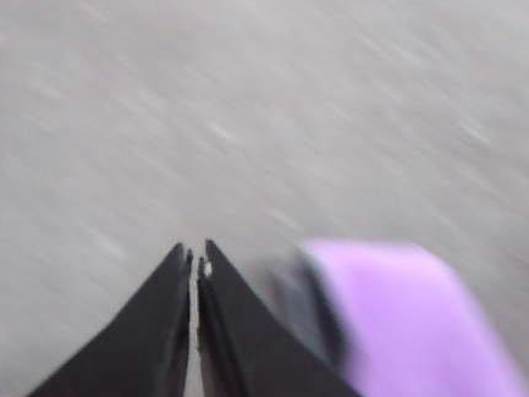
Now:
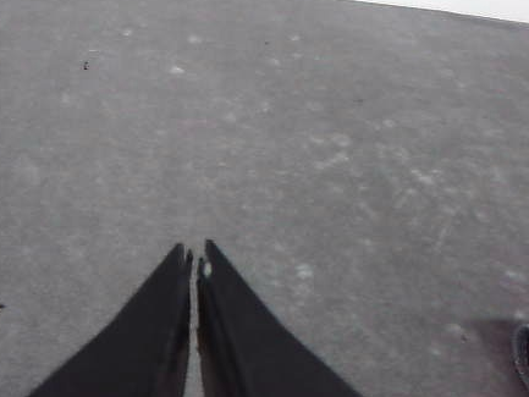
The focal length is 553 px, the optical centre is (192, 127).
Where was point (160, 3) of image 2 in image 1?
out of view
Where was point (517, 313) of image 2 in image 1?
[276, 251]
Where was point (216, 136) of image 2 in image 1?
[27, 110]
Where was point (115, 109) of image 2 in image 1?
out of view
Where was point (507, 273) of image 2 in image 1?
[274, 215]
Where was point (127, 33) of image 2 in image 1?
out of view
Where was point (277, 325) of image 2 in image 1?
on the gripper
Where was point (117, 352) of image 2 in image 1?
on the gripper
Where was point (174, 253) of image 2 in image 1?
on the gripper
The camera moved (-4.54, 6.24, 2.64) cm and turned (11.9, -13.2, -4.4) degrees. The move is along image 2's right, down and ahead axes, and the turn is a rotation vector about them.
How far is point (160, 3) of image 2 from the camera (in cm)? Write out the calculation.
In image 1: out of view, so can't triangulate
Estimated depth ≈ 62.3 cm
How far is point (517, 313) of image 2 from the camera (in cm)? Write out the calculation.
In image 1: (276, 251)
Lens distortion: small
Without the rotation = (276, 251) rotated by (-11.9, 13.2, 4.4) degrees = (410, 405)
Disparity in x = 410 − 517 = -107 px
Pixels from centre = 410 − 192 = 218 px
Depth = (focal length × move right − pixels from centre × move ahead) ÷ disparity = (553 × (-4.54) − 218 × 2.64) ÷ (-107) = (-2510.62 − 575.52) ÷ (-107) = -3086.14 ÷ (-107) = 28.8 cm
